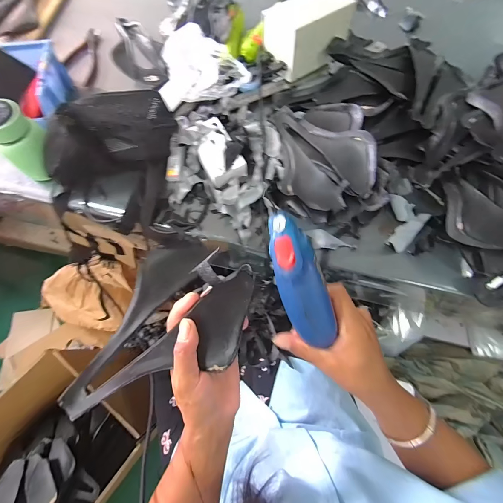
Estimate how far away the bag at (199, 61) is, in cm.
50.0
